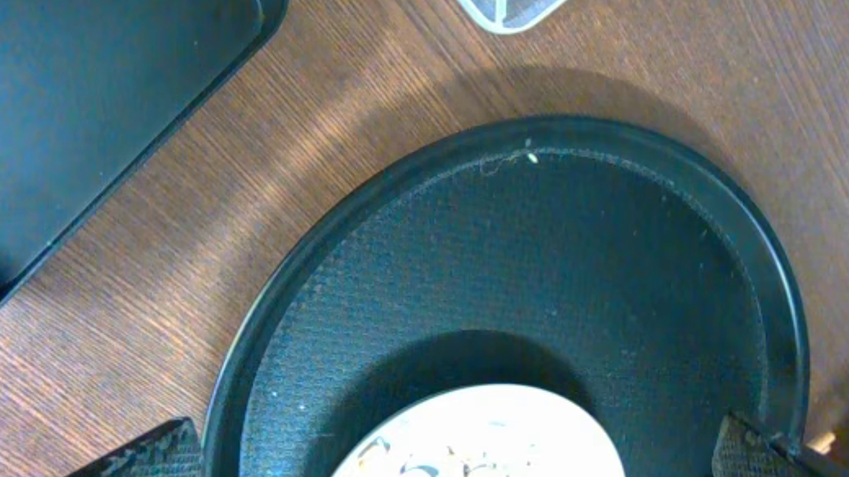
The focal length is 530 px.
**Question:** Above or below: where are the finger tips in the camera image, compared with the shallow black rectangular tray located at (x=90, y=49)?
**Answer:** below

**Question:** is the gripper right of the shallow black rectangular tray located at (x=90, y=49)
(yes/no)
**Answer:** yes

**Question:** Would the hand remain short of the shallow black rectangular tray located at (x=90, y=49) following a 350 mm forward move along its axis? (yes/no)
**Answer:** no

